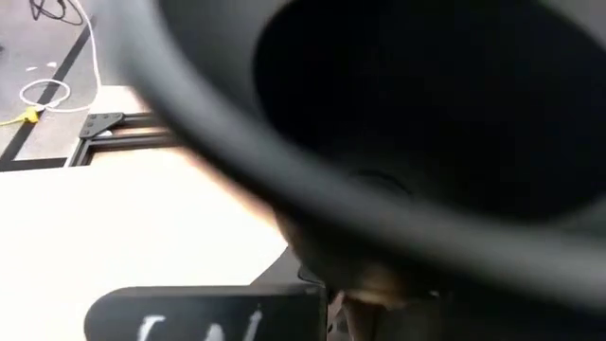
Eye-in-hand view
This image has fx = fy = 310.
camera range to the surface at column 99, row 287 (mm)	239
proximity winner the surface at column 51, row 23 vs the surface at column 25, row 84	surface at column 25, row 84
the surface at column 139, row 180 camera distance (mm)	304
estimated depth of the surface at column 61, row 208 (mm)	281
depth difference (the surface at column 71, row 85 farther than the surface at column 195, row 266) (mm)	1699
